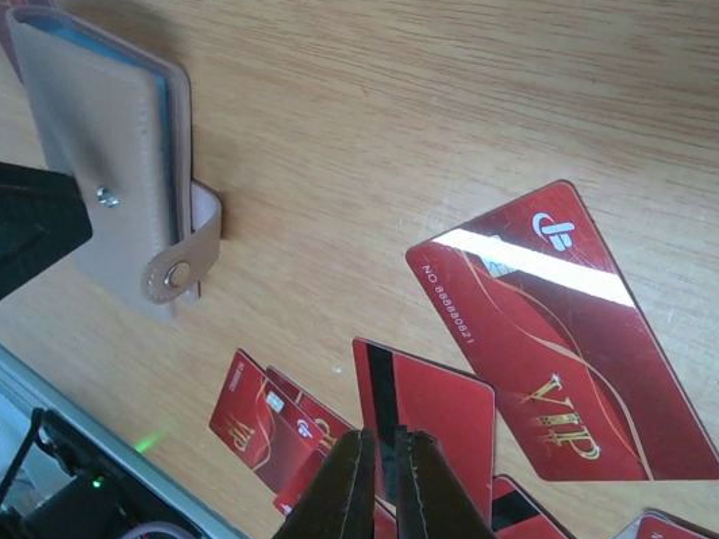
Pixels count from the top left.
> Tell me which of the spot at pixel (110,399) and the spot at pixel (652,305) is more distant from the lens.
The spot at pixel (110,399)
